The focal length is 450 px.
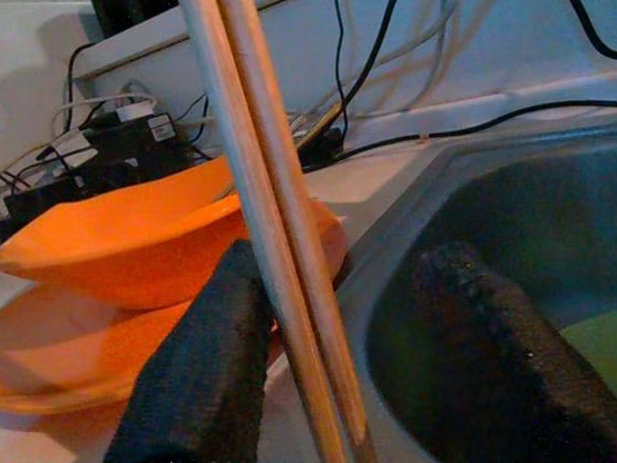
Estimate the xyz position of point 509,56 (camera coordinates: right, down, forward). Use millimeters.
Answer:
(207, -181, 447)

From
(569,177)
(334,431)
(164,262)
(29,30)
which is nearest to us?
(334,431)

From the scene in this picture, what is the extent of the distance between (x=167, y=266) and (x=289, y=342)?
160mm

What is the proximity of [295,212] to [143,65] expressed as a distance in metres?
0.730

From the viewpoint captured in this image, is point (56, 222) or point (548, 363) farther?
point (56, 222)

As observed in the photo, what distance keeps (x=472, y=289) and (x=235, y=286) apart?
0.142 ft

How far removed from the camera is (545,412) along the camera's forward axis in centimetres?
6.1

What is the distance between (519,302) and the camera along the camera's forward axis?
0.075 meters

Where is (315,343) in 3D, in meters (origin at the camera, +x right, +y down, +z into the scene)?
(0.001, 0.021, 0.084)

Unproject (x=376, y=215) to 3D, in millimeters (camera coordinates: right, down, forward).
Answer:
(52, -12, 337)

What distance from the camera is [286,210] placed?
0.257 feet

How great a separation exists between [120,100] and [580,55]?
2.162 ft

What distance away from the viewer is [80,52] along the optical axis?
0.756 metres

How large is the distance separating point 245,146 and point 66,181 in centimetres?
52.8

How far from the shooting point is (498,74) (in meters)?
0.461

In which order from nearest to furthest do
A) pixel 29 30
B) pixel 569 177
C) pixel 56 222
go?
1. pixel 56 222
2. pixel 569 177
3. pixel 29 30

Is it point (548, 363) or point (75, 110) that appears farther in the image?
point (75, 110)

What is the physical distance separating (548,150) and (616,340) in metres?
0.165

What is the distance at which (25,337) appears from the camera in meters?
0.268

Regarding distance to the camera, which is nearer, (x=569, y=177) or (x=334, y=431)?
(x=334, y=431)

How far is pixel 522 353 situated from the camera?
0.217 ft

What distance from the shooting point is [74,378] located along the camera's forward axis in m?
0.222

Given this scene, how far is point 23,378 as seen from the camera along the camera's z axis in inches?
8.99
